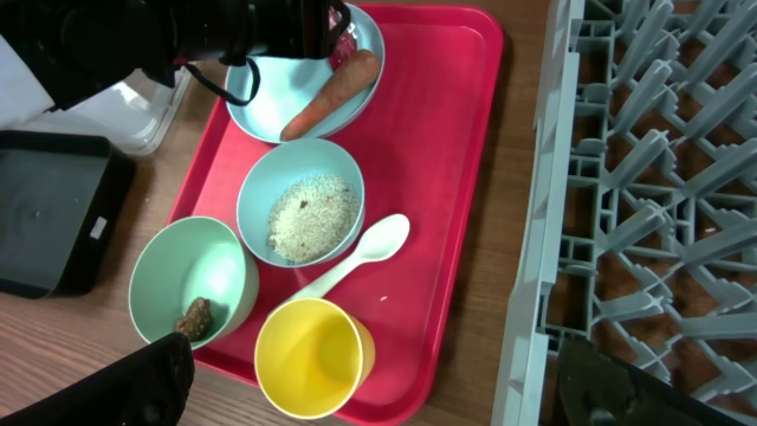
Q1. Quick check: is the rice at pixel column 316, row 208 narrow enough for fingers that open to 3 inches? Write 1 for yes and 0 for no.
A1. 0

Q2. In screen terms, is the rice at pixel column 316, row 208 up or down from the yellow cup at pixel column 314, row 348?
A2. up

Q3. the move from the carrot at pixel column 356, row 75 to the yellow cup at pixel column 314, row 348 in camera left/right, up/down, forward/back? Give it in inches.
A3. left: 1.3 inches / down: 9.9 inches / back: 2.3 inches

